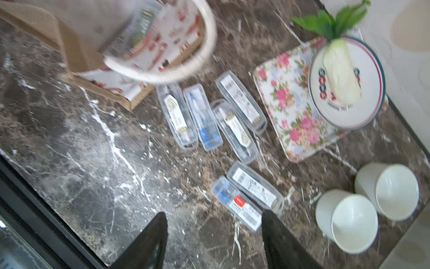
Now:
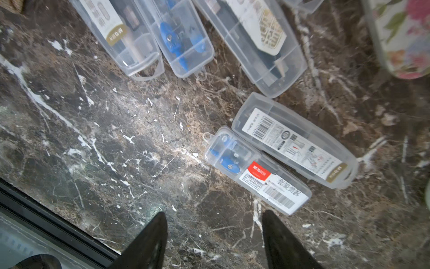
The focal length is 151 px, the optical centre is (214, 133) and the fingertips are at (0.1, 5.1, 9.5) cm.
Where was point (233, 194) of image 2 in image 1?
[223, 219]
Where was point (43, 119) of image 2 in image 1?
[113, 162]
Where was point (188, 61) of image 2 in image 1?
[210, 144]
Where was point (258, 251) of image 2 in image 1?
[236, 268]
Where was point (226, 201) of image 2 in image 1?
[219, 225]
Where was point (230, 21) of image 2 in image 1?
[230, 132]
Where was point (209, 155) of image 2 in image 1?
[214, 191]
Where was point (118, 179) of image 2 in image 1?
[149, 207]
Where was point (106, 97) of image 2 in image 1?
[161, 154]
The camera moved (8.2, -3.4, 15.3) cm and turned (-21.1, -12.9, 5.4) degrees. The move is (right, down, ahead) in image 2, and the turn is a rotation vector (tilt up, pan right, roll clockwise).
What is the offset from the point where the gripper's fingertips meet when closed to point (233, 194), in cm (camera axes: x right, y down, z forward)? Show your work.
Same point in image 1: (223, 219)
Lens distortion: small, but non-square pixels can throw off triangulation
Depth by eye ≈ 19.6 cm
Right of the camera ≈ 2.5 cm
Down from the camera ≈ 7.3 cm
From the fingertips = (right, down, depth) - fingertips = (2.5, 7.3, 19.6) - (0.1, 5.1, 9.5) = (2.4, 2.2, 10.1) cm
Would closing now pinch that exact spot? no
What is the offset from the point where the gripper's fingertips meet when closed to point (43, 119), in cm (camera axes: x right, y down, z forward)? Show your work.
Same point in image 1: (113, 162)
Lens distortion: small
Without the rotation = (113, 162) rotated by (21.1, 12.9, -5.4) degrees = (158, 112)
Shift in x = 158 - 43 = 115 px
Pixels from centre = 158 - 214 = -56 px
Depth = (focal length × move right - pixels from centre × move ahead) / shift = (151 × 8.2 - (-56) × 15.3) / 115 = (1238.2 - (-856.8)) / 115 = 2095 / 115 = 18.2 cm
Right of the camera = (x - centre x) × depth / focal length = (43 - 214) × 18.2 / 151 = -20.6 cm
Down from the camera = (y - centre y) × depth / focal length = (119 - 133) × 18.2 / 151 = -1.7 cm
From the fingertips = (right, down, depth) - fingertips = (-20.6, -1.7, 18.2) - (0.1, 5.1, 9.5) = (-20.7, -6.8, 8.7) cm
Would closing now pinch that exact spot? no
